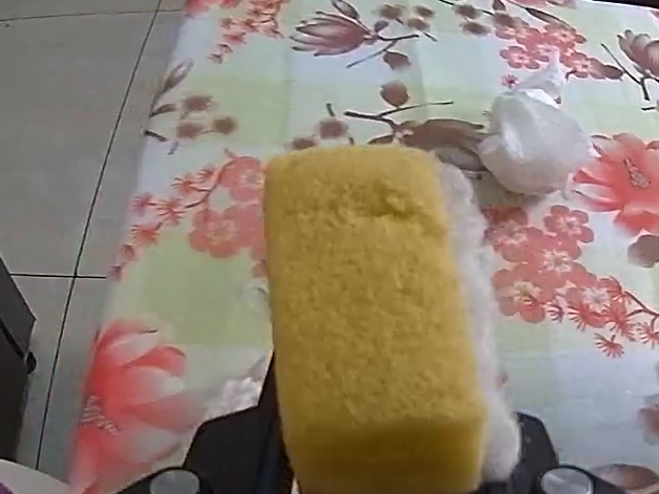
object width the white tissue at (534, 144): 45 millimetres
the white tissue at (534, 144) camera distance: 279 millimetres
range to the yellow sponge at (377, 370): 75 millimetres
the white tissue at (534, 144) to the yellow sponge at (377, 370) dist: 221 millimetres
